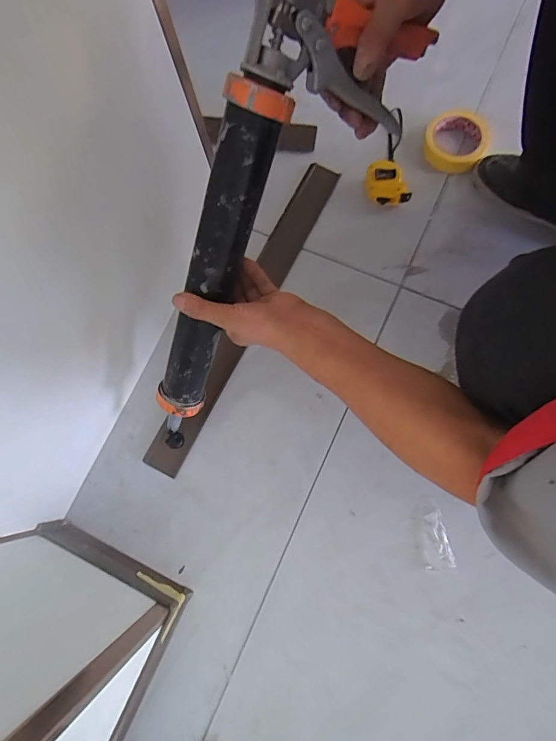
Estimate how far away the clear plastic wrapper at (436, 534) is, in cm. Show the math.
Endpoints: (422, 499), (444, 569)
Real size ≈ 10.2 cm
Size in the image = √((444 − 422)² + (569 − 499)²) = 73 px
Focal length ≈ 410 px
Depth = focal length × real size ÷ size in the image = 410 × 10.2 ÷ 73 = 57.3 cm
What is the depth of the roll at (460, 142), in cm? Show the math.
Endpoints: (423, 141), (490, 141)
Real size ≈ 11.4 cm
Size in the image = 490 − 423 = 67 px
Depth = focal length × real size ÷ size in the image = 410 × 11.4 ÷ 67 = 69.8 cm
